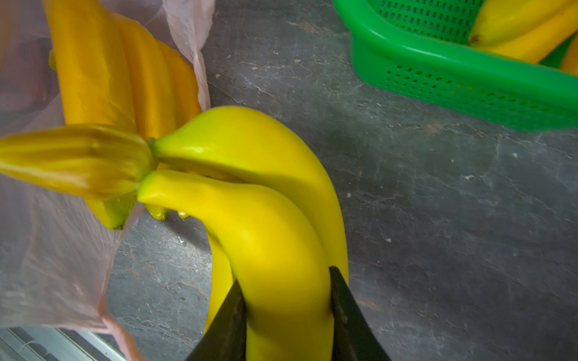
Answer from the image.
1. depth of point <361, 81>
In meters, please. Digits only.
0.214
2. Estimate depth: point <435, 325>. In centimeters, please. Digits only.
18.0
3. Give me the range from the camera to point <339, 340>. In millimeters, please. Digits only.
58
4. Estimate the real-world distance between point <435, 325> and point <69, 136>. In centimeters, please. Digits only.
27.3
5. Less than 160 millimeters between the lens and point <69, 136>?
yes
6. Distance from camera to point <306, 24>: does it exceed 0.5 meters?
no
